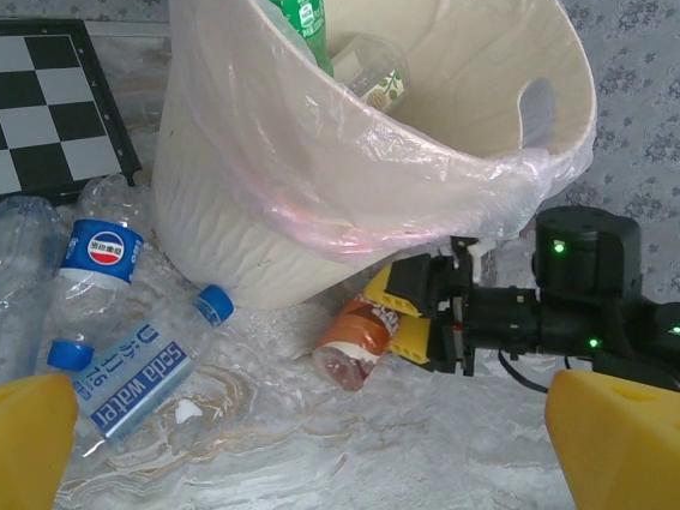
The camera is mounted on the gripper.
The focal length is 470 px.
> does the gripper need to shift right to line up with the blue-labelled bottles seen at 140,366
no
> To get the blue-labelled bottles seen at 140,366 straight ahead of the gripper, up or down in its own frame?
down
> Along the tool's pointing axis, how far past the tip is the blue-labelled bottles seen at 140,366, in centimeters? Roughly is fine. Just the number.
19
